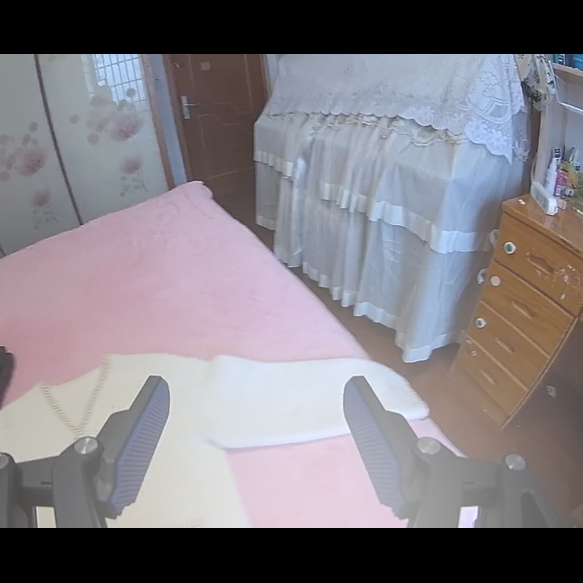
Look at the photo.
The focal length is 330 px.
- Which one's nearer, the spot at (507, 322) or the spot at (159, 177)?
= spot at (507, 322)
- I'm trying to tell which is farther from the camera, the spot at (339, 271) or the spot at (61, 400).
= spot at (339, 271)
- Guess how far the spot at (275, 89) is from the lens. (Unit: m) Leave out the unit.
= 1.74
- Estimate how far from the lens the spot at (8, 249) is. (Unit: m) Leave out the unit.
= 1.66
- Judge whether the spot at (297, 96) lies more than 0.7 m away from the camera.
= yes
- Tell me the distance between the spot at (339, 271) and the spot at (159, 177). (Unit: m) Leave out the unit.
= 1.51
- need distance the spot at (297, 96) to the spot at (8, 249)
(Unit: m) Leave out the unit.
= 2.25
